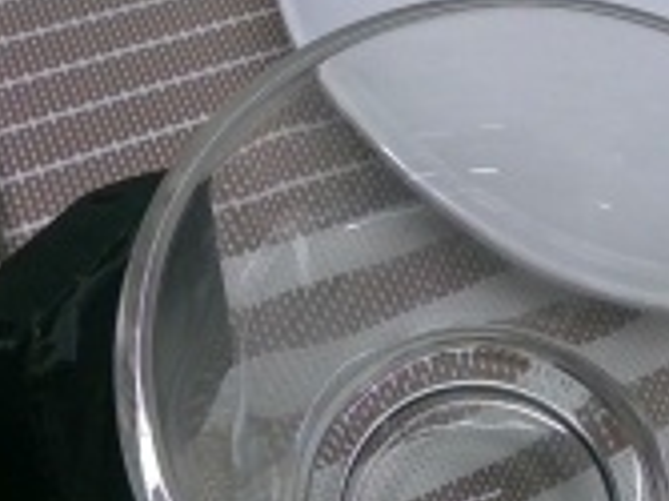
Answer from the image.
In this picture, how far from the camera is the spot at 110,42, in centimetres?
The camera is 20.9 centimetres from the spot at 110,42.
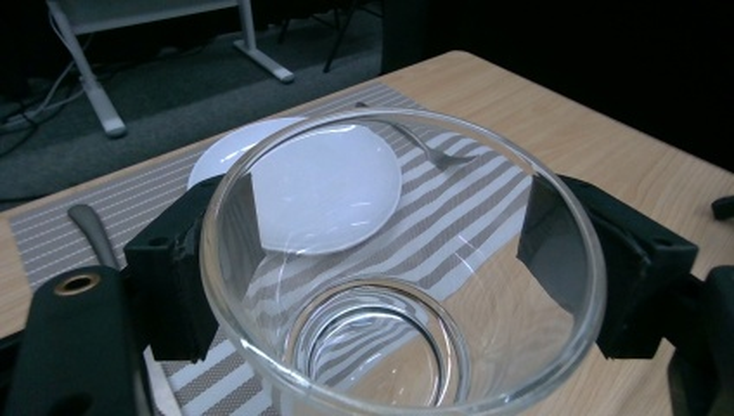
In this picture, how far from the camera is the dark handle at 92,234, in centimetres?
The camera is 31.1 centimetres from the dark handle at 92,234.
